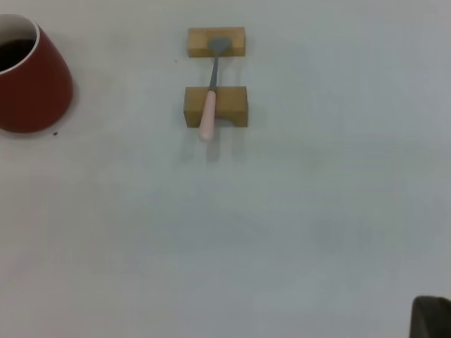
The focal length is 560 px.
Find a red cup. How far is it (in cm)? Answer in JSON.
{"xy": [15, 74], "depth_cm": 49.5}
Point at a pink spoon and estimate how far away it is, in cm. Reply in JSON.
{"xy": [209, 104], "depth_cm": 53.1}
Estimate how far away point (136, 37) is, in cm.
61.2
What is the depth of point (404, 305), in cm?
46.6
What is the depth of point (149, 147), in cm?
54.5
